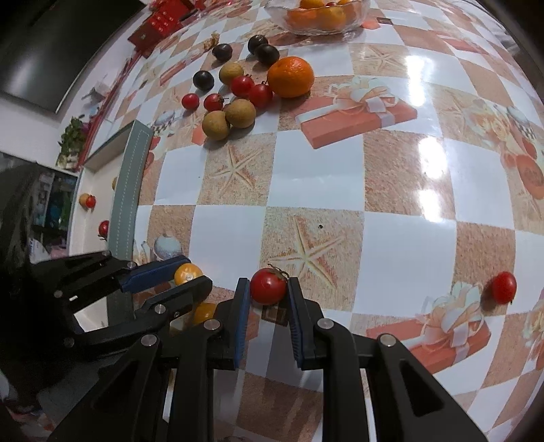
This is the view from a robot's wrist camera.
> how far away is the red tomato at (x=268, y=285) from the camera in this shot
Maybe 116 mm.
> Looking at this photo, is point (x=346, y=138) farther from the camera than point (x=217, y=290)? True or false?
false
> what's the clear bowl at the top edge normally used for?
It's normally used for holding or serving food such as fruit.
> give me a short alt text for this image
Robot gripper picking up a small red fruit from a patterned table
> What is the distance between the camera and point (x=246, y=363)?
The camera is 135 mm from point (x=246, y=363).
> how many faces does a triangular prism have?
A triangular prism has five faces: two triangles and three quadrilaterals.
> Point (x=176, y=226) — depth?
About 178 mm.
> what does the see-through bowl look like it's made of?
Clear glass or plastic
